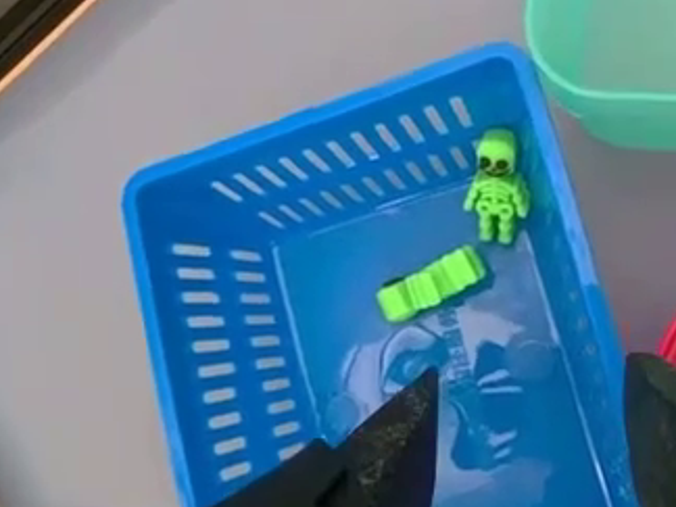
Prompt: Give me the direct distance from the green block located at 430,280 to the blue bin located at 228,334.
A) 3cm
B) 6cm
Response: B

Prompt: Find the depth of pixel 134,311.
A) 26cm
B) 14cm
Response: A

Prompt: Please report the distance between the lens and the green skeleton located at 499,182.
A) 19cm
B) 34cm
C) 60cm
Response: A

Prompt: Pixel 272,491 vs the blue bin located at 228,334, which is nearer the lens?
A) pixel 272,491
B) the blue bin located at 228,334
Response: A

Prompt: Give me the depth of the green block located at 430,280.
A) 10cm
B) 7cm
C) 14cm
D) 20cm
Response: D

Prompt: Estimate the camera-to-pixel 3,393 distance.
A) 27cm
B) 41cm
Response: A

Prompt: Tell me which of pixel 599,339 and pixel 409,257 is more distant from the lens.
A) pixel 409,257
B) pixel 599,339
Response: A

